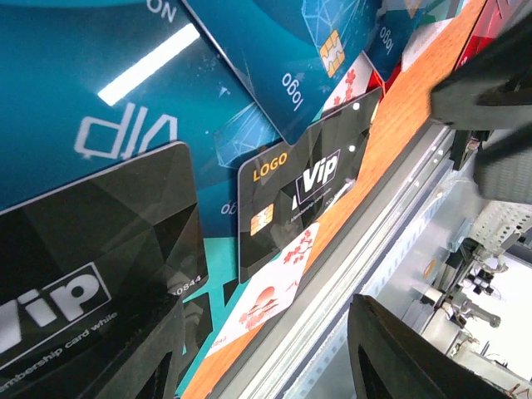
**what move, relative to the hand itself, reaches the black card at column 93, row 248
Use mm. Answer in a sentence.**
I can touch the black card at column 93, row 248 with my fingertips by moving 36 mm to the left, 32 mm up and 15 mm back.

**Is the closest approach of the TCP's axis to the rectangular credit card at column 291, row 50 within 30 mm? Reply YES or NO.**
NO

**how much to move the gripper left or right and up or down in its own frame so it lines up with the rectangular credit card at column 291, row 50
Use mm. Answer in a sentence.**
To center the rectangular credit card at column 291, row 50 on the tool axis, the gripper moves 6 mm to the right and 70 mm up.

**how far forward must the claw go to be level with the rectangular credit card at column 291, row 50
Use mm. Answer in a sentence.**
The forward offset of the rectangular credit card at column 291, row 50 from the gripper's fingertips along the gripper's axis is 17 mm.

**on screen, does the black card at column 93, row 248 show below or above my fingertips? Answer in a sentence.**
In the camera image, the black card at column 93, row 248 is above the fingertips.

